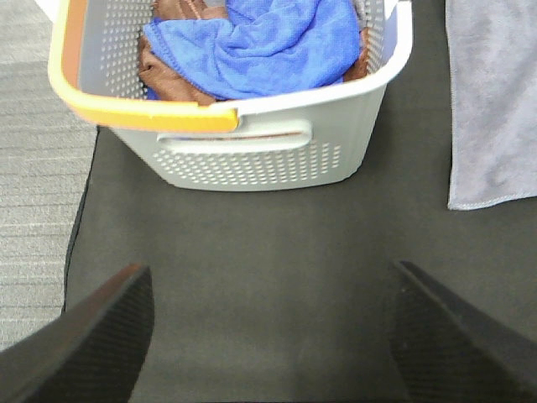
The bright blue cloth at (261, 43): lateral and vertical shift needed to align the TCP, in cm? Answer: Left: 0.1 cm and up: 5.5 cm.
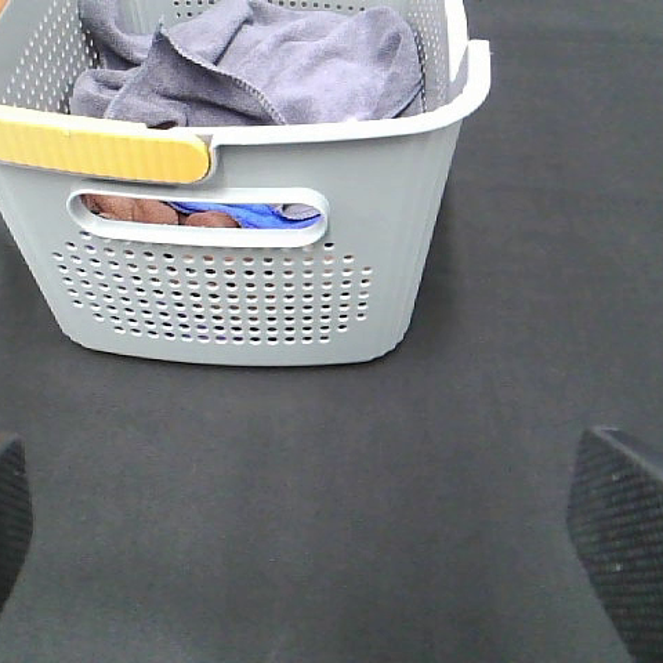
The crumpled grey-lavender microfibre towel at (275, 62): lateral and vertical shift needed to align the TCP, in cm? Answer: Left: 1.2 cm and up: 5.8 cm.
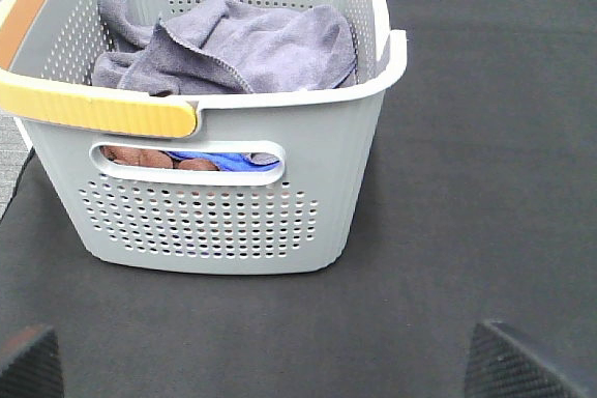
The towel at (246, 47): lateral and vertical shift needed to align the TCP, in cm? Answer: Left: 1.1 cm and up: 5.8 cm.
